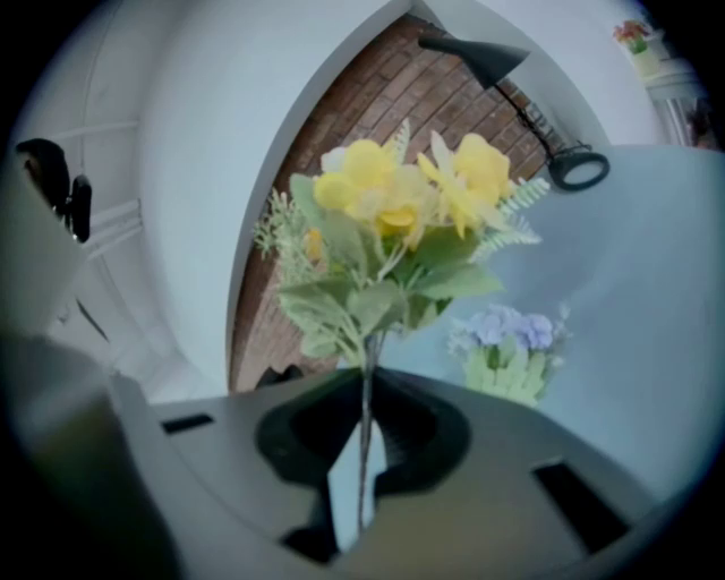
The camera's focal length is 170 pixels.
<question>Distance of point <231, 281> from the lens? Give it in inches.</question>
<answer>~29.2 inches</answer>
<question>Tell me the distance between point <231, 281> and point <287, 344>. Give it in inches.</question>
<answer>~23.2 inches</answer>
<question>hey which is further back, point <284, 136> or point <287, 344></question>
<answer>Point <287, 344></answer>
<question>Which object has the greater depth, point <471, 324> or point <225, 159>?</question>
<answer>Point <225, 159></answer>
